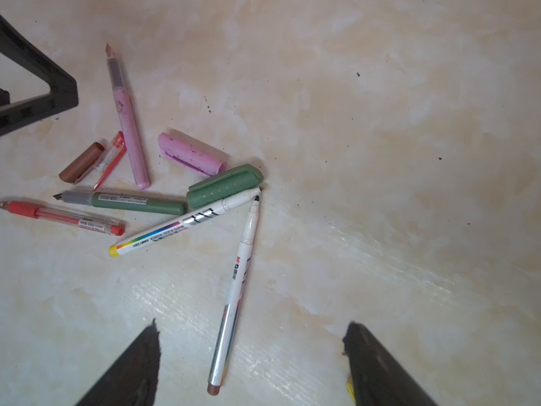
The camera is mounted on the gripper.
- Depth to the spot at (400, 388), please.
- 71 millimetres
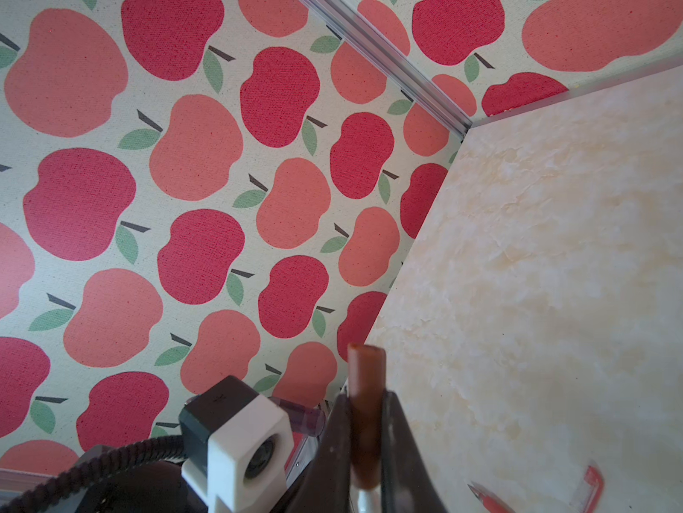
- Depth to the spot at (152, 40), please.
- 514 millimetres
